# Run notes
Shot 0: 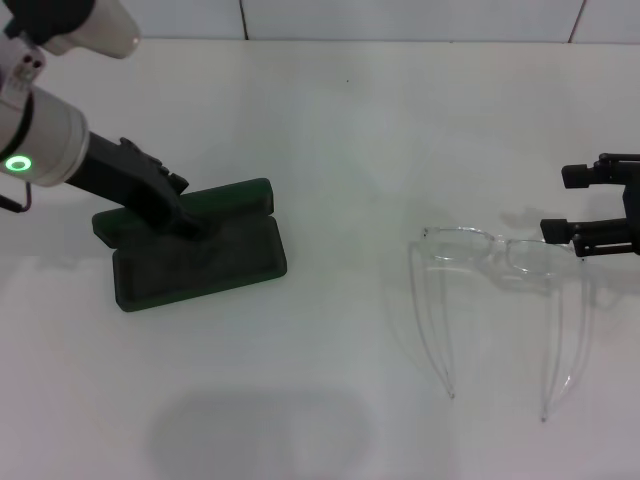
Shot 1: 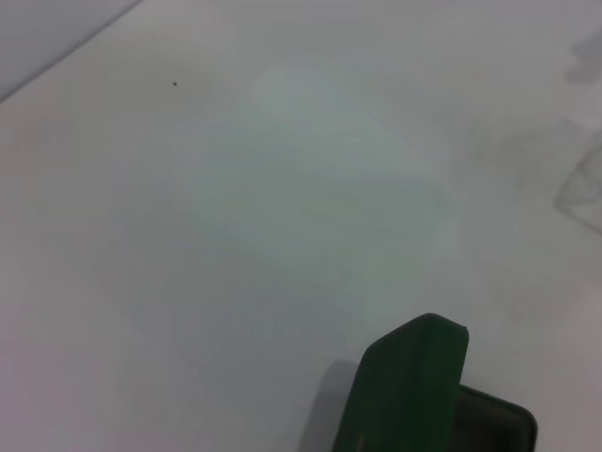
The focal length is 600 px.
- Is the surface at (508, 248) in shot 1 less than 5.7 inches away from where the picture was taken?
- nope
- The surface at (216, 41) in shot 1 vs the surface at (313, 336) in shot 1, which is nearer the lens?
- the surface at (313, 336) in shot 1
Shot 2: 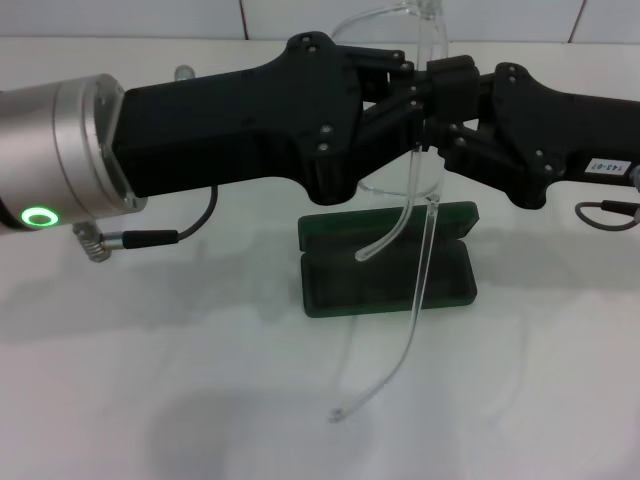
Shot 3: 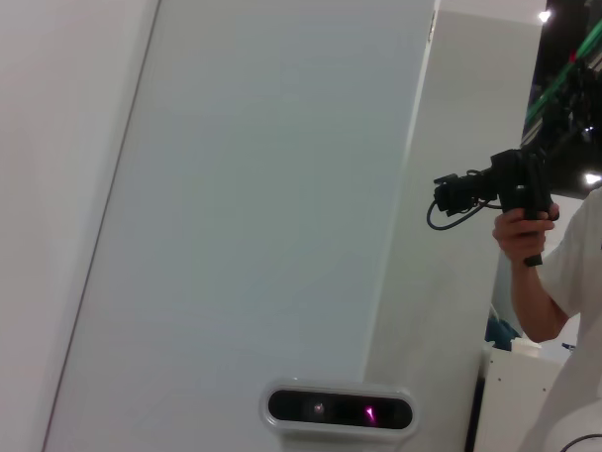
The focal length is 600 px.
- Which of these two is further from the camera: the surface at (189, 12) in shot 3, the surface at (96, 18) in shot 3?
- the surface at (189, 12) in shot 3
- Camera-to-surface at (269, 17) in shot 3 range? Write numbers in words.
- thirty-four inches
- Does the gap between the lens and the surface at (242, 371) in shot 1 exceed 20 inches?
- nope
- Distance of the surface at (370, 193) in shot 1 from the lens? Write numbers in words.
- thirteen inches
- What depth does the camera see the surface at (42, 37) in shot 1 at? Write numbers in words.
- fourteen inches
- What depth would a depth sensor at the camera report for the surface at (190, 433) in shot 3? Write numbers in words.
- thirty-one inches
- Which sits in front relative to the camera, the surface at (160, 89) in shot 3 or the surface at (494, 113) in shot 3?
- the surface at (160, 89) in shot 3
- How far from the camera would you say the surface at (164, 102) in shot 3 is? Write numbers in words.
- thirty-three inches
